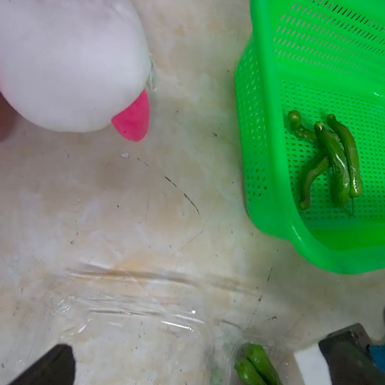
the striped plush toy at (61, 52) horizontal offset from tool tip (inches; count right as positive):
-3.3
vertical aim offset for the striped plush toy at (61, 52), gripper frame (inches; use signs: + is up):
3.6
